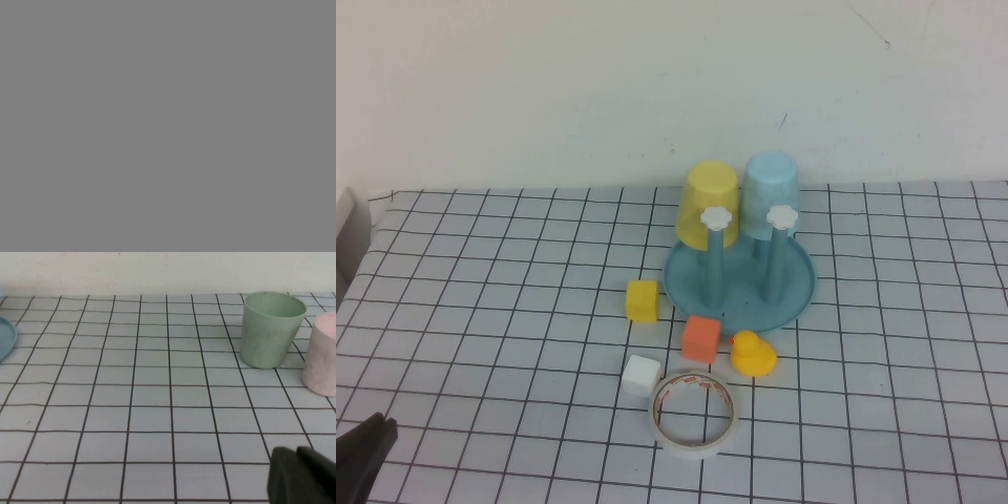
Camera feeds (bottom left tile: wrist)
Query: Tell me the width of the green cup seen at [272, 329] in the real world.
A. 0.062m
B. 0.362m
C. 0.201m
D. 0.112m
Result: A.
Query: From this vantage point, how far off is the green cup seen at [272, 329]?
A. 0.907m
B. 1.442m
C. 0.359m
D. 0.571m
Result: C.
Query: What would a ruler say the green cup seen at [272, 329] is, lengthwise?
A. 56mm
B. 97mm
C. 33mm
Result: B.
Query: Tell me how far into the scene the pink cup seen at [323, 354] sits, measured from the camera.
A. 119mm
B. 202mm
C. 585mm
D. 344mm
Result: D.
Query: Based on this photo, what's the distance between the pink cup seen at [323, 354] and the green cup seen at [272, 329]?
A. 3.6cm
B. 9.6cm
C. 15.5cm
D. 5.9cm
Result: D.
